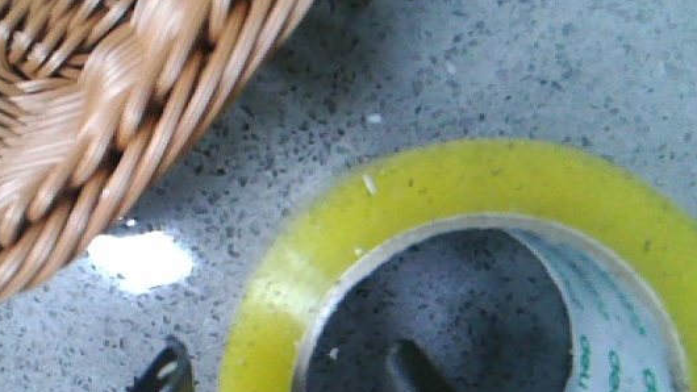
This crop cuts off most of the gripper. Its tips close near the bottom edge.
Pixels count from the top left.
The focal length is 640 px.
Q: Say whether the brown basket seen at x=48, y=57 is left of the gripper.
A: Yes.
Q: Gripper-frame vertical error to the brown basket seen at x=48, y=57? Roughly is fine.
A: It's 5 cm up in the gripper's frame.
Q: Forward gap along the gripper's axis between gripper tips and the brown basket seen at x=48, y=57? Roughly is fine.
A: It's 7 cm.
